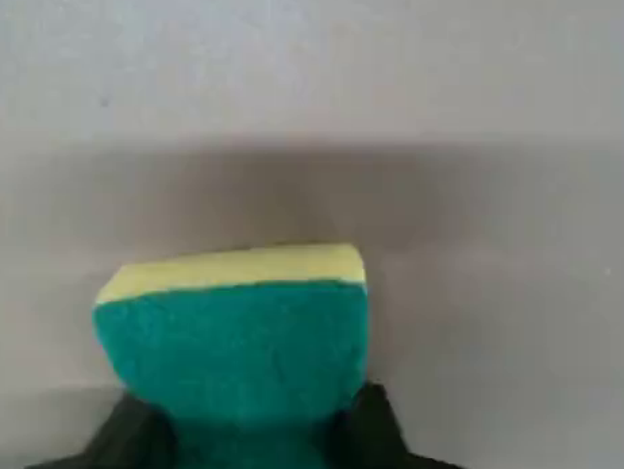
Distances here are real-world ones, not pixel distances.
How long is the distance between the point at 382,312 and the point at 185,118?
7.8 centimetres

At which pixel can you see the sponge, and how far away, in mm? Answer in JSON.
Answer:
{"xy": [239, 343], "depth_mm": 121}

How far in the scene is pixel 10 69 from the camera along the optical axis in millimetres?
132

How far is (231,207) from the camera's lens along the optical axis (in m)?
0.144

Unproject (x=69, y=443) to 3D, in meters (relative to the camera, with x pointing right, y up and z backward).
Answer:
(-0.076, -0.066, -0.159)

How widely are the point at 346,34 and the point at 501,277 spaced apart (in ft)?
0.266

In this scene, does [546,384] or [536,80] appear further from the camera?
[546,384]

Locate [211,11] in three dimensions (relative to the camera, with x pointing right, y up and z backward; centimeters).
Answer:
(-2.6, 5.7, -13.2)

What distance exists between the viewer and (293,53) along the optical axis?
0.136 meters

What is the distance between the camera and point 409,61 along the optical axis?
13.8 centimetres

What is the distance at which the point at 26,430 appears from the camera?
0.157 meters

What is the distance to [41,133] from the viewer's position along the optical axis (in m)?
0.136

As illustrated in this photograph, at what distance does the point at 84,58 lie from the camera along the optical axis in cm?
13.3

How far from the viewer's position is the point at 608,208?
151 mm

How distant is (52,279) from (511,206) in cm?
13.2

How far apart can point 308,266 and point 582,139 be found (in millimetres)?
84

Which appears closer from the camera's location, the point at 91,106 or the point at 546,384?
the point at 91,106

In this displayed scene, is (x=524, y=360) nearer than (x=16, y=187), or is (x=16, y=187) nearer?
(x=16, y=187)
